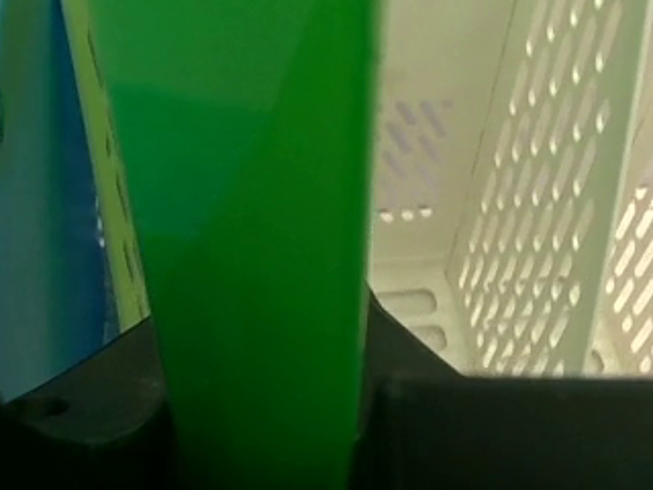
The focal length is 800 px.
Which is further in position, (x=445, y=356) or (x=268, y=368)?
(x=445, y=356)

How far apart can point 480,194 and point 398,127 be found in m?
0.05

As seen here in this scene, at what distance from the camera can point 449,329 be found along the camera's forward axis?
429mm

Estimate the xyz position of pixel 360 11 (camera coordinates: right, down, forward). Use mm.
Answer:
(2, -13, 45)

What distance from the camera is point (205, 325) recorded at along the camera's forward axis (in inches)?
2.42

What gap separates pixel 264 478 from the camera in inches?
2.86

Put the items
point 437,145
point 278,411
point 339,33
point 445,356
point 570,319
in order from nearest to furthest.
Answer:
point 339,33
point 278,411
point 570,319
point 437,145
point 445,356

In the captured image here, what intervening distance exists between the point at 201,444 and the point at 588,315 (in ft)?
0.78

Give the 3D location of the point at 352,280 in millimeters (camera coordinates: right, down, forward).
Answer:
(2, 2, 58)

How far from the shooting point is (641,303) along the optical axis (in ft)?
1.31

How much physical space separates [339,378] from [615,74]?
208 millimetres

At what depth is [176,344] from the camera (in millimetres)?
63

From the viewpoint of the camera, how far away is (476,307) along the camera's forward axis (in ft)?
1.32

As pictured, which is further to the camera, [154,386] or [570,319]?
[570,319]

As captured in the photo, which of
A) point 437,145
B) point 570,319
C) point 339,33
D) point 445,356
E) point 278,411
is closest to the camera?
point 339,33

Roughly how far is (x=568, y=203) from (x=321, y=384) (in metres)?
0.24

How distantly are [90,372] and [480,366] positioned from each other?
1.091 ft

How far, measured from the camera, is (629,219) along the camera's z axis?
385 millimetres

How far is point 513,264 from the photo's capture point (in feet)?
1.14

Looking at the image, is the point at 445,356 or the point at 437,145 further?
the point at 445,356

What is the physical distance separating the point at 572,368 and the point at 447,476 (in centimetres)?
28.3

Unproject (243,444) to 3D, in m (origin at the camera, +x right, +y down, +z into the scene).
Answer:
(-0.007, 0.017, 0.070)

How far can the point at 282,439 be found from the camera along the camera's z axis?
0.07m
